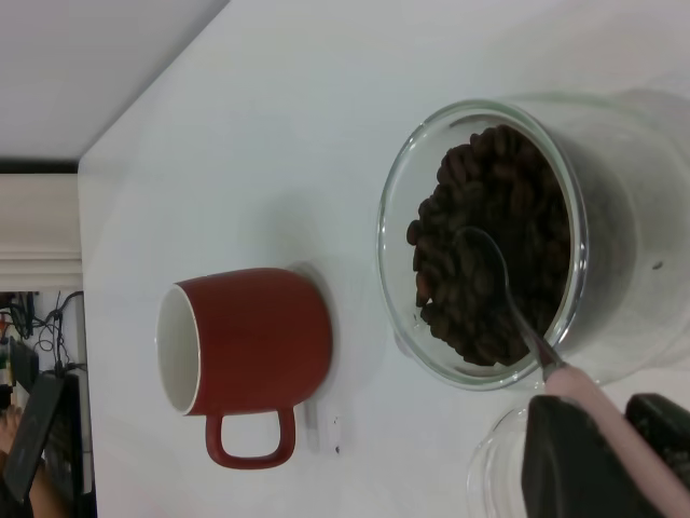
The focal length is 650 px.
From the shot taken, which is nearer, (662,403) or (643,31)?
(662,403)

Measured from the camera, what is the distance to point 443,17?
1.030 ft

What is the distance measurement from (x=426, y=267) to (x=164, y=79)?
490 mm

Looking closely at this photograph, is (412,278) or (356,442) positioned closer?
(412,278)

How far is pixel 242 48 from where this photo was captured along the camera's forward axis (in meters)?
0.494

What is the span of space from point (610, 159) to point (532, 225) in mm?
68

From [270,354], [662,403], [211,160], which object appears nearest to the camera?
[662,403]

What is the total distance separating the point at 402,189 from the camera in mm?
236

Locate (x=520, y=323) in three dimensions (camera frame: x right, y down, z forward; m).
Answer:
(0.053, 0.017, 0.194)

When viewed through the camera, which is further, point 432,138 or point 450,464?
point 450,464

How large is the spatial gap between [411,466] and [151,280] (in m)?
0.435

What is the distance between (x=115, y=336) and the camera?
832mm

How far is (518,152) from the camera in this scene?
7.71 inches

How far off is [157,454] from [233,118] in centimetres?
38.9

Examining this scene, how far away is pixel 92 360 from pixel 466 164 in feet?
2.767

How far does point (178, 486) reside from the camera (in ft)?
2.145

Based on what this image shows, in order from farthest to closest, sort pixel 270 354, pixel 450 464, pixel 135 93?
pixel 135 93
pixel 270 354
pixel 450 464

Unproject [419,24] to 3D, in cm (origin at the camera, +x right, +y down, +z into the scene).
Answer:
(4.0, -12.0, 32.8)

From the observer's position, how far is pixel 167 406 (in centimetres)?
67.2

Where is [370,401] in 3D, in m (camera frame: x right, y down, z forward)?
(0.018, 0.078, 0.374)

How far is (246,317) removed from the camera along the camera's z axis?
14.62 inches

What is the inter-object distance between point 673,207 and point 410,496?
20.3 centimetres

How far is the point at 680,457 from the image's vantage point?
0.352ft
